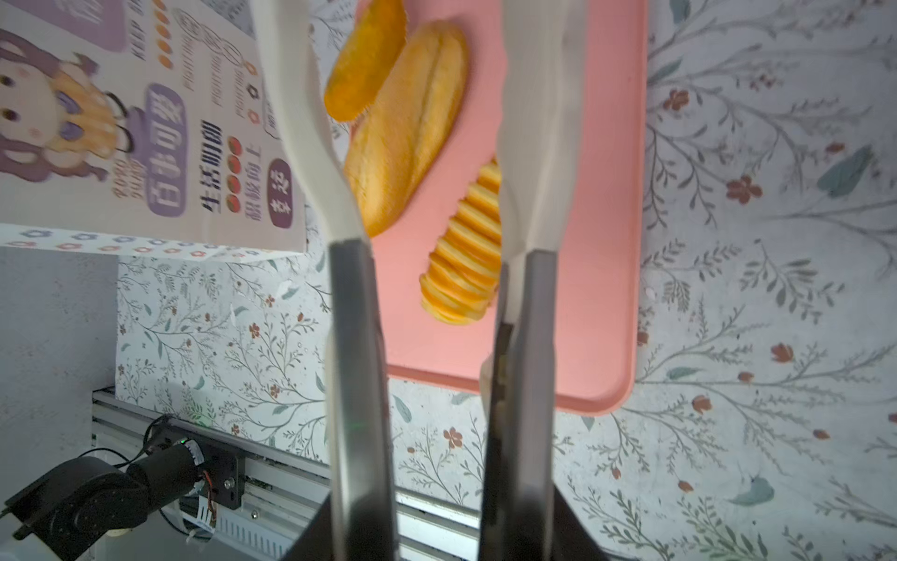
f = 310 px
How far apart sideways are the gripper tips and the yellow-and-orange ridged loaf at (459, 281), and in what direction? Best guess: 14 millimetres to the right.
What side-to-side motion aligns the claw with the pink tray at (437, 353)? Estimate: 5 millimetres to the left.
remaining gripper advance to the yellow-and-orange ridged loaf at (459, 281)? Estimated 158 millimetres.
